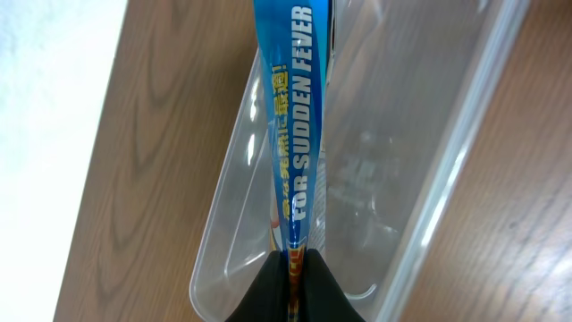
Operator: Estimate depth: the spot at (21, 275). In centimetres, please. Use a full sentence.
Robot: Along the camera's viewing axis, the spot at (21, 275) is 39.7 centimetres out.
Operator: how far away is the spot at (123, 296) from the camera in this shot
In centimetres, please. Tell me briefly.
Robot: The spot at (123, 296) is at a depth of 39.3 centimetres.
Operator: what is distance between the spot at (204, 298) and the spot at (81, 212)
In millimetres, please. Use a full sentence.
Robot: The spot at (204, 298) and the spot at (81, 212) are 258 millimetres apart.
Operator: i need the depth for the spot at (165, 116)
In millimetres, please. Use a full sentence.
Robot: The range from the camera to the spot at (165, 116) is 369 millimetres.
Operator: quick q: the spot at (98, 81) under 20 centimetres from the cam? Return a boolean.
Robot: False
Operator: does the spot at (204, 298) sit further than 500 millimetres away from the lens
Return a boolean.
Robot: False
